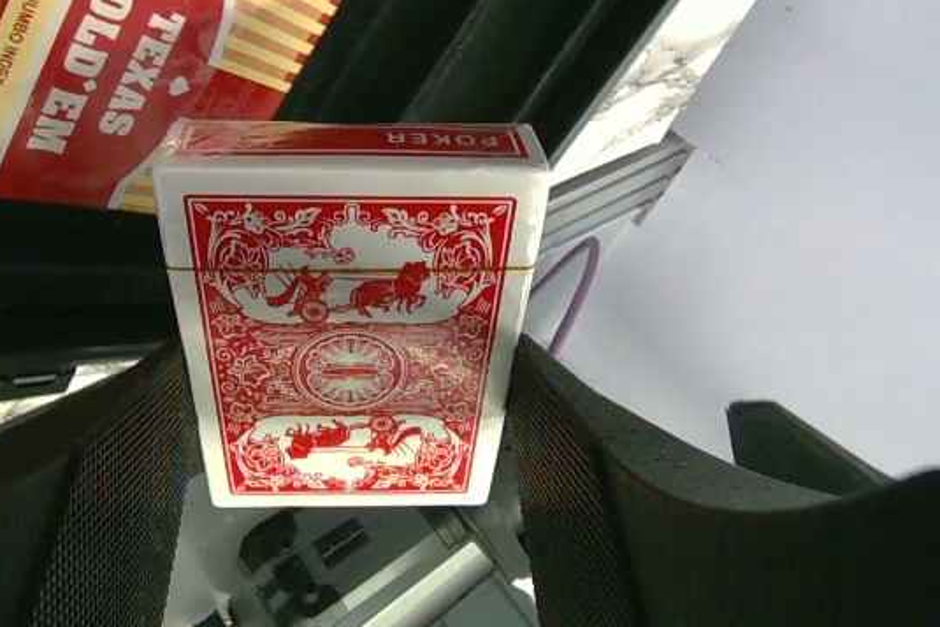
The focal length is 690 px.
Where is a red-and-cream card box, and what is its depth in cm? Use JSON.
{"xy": [352, 260], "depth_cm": 11.7}
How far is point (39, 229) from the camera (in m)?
0.14
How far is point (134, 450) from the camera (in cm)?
10.3
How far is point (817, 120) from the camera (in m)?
0.47
